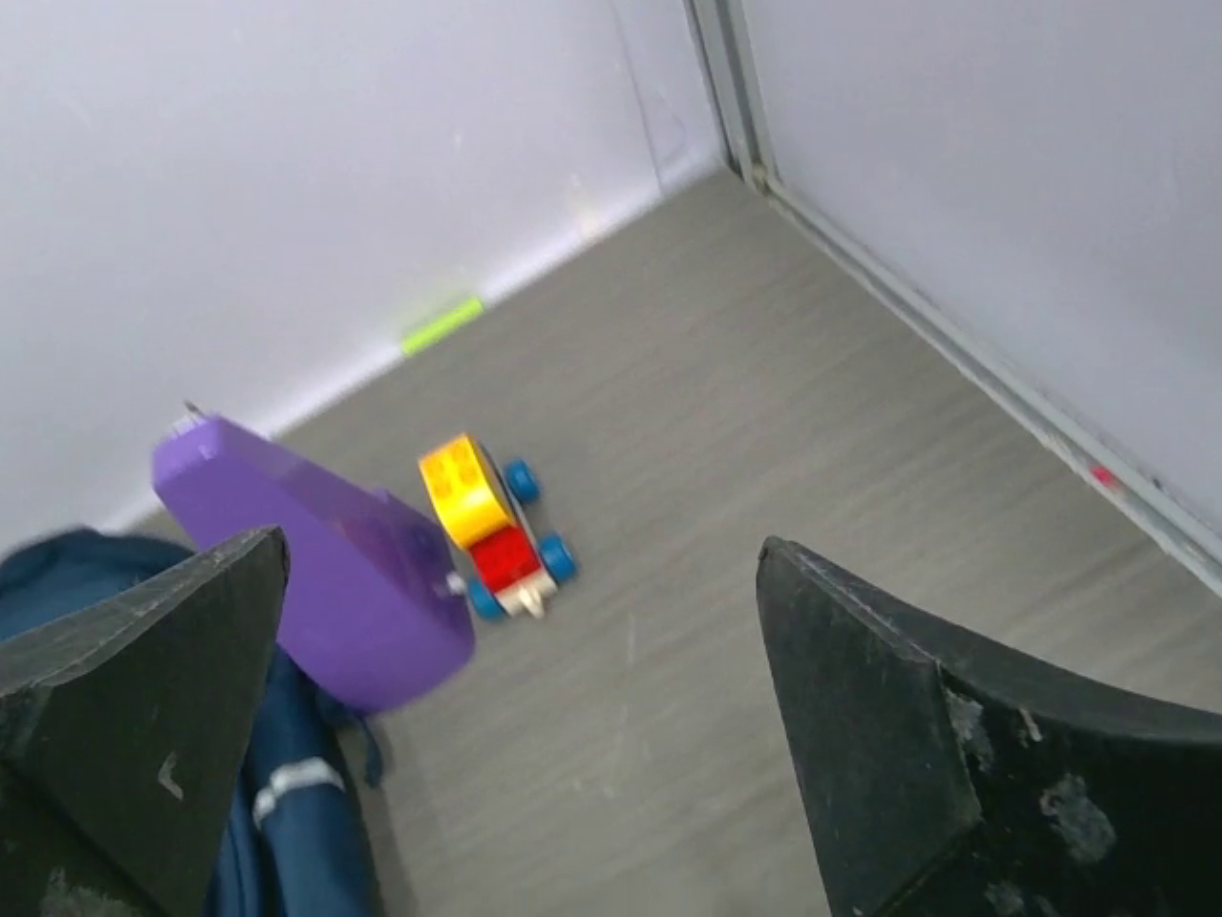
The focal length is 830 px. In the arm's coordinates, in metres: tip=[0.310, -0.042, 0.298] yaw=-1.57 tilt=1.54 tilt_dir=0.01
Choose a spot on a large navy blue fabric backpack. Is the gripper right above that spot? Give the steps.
Large navy blue fabric backpack: pixel (293, 870)
Spot straight below the gripper: (787, 867)
Error right in the picture ≈ -0.208 m
Error up in the picture ≈ 0.001 m
Picture right, in the arm's axes = (cos(yaw), sin(yaw)) = (cos(-1.57), sin(-1.57)) = (0.001, -1.000)
Picture up, in the arm's axes = (-sin(yaw), cos(yaw)) = (1.000, 0.001)
Move = error right × picture right + error up × picture up = -0.208 × (0.001, -1.000) + 0.001 × (1.000, 0.001) = (0.001, 0.208) m
Target = tip + move = (0.310, -0.042) + (0.001, 0.208) = (0.311, 0.166) m
Length of the move = √(0.001² + 0.208²) = 0.208 m
Lined up (within 0.02 m)? 0.208 ≥ 0.02, so no
